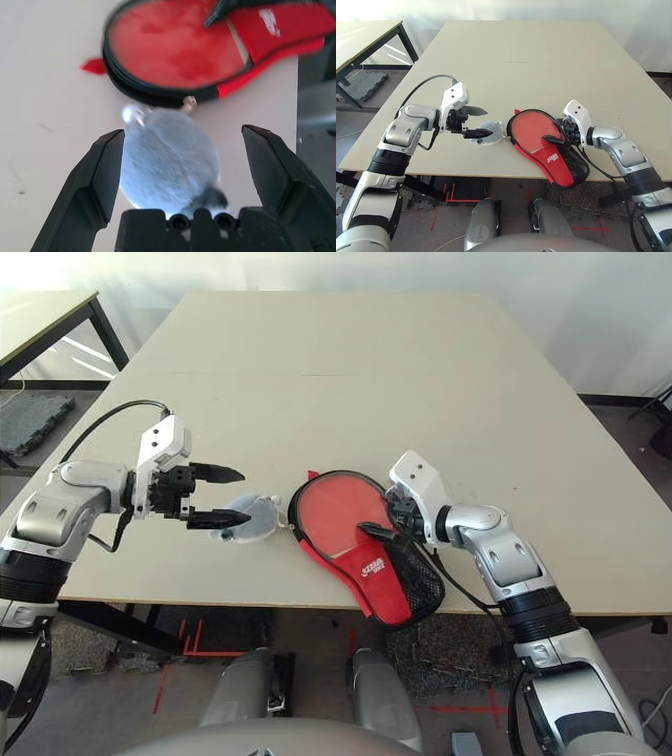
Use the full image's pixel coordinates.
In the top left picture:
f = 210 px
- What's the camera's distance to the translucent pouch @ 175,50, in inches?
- I'd say 10.3 in.
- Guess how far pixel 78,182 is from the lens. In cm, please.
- Maybe 7.9 cm.
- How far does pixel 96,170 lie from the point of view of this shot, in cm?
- I'd say 8.7 cm.
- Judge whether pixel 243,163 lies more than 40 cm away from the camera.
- no
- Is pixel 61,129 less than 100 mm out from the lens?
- no
